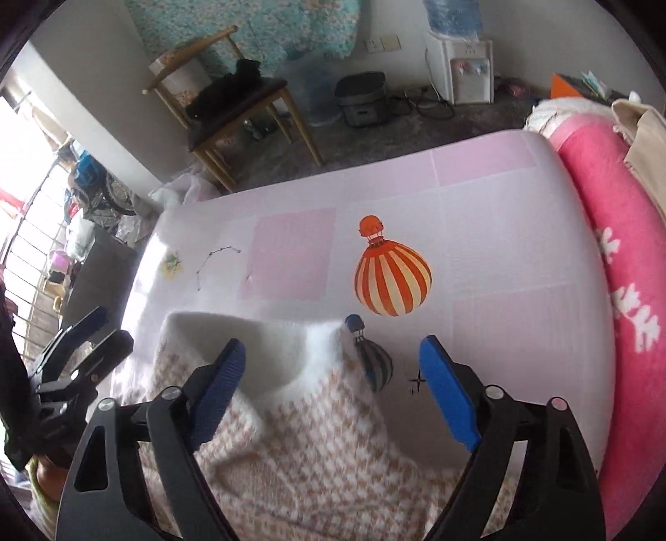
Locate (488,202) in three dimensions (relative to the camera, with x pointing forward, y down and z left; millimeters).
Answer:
(161, -55, -120)

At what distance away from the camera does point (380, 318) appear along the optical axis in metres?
0.18

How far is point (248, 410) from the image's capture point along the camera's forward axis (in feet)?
0.50

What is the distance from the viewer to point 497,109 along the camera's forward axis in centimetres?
81.3

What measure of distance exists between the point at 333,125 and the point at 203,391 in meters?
1.27

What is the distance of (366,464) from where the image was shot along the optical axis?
4.07 inches

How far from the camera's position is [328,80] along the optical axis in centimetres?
100.2

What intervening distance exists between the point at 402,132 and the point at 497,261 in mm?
987

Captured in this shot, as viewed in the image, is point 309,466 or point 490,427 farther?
point 309,466

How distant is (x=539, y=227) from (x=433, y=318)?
103 mm

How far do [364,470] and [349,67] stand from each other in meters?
1.43

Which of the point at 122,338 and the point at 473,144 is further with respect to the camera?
the point at 473,144

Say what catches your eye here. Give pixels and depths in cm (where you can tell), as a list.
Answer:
- sweater (312, 450): 13.1 cm
- pink towel (616, 258)

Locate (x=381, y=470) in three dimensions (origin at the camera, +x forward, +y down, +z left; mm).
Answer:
(101, 99, -26)

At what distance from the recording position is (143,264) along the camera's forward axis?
32.6 cm

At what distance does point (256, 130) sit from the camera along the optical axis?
121.8 cm

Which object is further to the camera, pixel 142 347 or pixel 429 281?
pixel 142 347

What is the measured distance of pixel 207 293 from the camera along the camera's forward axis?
252mm
